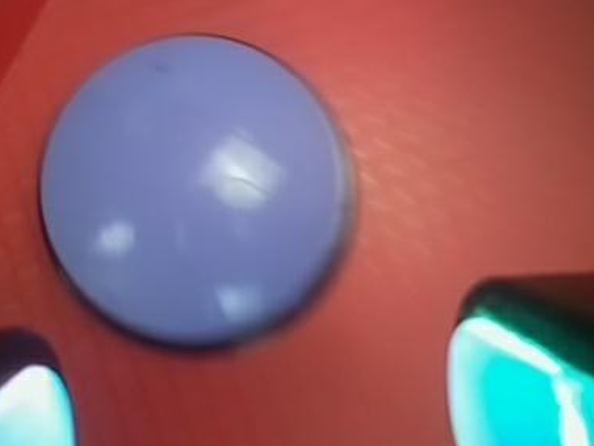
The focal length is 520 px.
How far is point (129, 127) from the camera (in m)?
0.119
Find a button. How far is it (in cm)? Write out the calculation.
Pixel: (195, 187)
Edges: (105, 64), (284, 319)
Size in the image = sqrt((284 - 105)^2 + (319 - 64)^2) = 312 px
True size: about 7.3 cm
Distance from the camera = focal length * true size / size in the image = 520 * 7.3 / 312 = 12.2 cm
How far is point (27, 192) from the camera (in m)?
0.146
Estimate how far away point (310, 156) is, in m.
0.121
